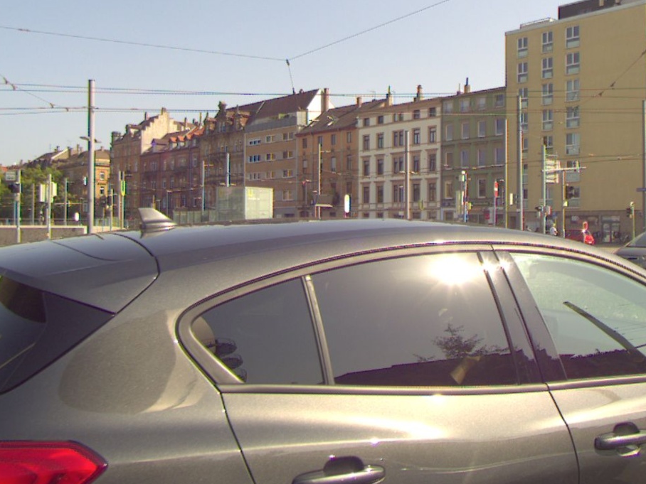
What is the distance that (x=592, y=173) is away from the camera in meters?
71.3

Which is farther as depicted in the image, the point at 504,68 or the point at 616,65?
the point at 504,68

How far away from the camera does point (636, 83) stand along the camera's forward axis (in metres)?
67.9

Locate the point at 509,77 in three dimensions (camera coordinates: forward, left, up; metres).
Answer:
(78.14, -20.90, 17.76)

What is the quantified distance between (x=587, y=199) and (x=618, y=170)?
4156 mm

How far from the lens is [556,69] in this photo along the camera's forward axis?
7392cm

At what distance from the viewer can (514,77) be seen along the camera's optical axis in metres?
77.7

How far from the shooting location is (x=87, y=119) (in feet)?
94.2

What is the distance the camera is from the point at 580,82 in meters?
72.0

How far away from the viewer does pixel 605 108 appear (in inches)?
2762

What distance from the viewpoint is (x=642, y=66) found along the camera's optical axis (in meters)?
67.6

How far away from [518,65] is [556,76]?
5.03 meters

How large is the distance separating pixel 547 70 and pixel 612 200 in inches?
606

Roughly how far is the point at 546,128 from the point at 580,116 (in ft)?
13.1

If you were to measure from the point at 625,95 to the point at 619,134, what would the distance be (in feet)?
12.0

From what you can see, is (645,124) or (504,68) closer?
(645,124)

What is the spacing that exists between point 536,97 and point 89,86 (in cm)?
5812

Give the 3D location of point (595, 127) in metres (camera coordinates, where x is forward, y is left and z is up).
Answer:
(71.06, -27.57, 11.17)

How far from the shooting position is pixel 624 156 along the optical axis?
69.0 meters

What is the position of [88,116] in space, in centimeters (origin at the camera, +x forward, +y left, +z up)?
(2873, 974, 500)
